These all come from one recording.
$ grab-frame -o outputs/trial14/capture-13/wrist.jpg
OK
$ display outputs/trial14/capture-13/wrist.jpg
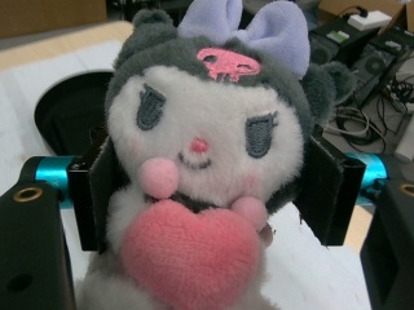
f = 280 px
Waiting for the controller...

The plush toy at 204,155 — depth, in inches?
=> 3.1 in
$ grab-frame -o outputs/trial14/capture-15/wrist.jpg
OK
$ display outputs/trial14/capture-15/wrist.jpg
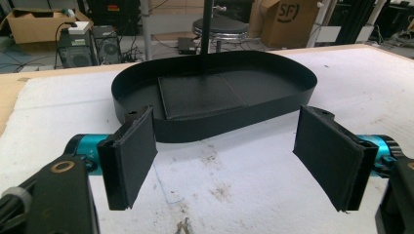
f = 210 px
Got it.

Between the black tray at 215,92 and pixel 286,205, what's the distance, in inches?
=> 7.1 in
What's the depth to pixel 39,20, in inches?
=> 71.2 in
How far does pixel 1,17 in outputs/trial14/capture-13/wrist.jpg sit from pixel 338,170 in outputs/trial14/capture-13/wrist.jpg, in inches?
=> 78.9 in
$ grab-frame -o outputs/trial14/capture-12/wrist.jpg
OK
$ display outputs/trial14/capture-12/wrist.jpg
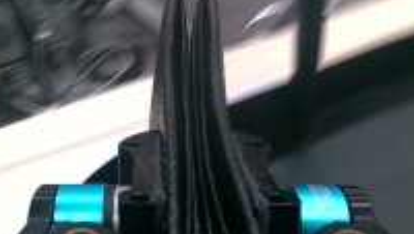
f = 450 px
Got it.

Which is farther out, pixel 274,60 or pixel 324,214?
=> Pixel 274,60
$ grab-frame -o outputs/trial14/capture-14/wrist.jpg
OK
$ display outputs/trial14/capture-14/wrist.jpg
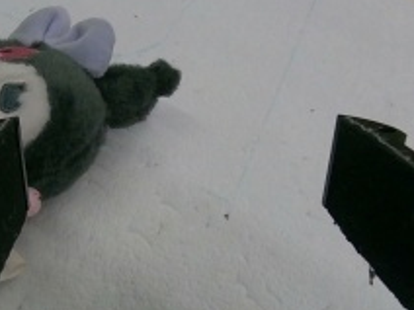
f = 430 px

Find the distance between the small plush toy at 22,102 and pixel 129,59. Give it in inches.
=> 4.2 in
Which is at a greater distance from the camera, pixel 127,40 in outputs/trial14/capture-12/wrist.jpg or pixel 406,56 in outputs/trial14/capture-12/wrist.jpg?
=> Pixel 127,40 in outputs/trial14/capture-12/wrist.jpg
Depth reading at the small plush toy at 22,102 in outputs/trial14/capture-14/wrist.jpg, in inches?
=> 5.1 in
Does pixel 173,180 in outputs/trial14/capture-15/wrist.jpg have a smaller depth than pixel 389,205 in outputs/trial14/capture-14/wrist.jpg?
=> No
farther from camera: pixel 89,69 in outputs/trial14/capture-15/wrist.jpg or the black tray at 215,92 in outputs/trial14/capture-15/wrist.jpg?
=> Pixel 89,69 in outputs/trial14/capture-15/wrist.jpg
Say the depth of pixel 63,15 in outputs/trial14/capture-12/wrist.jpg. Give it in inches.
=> 57.2 in
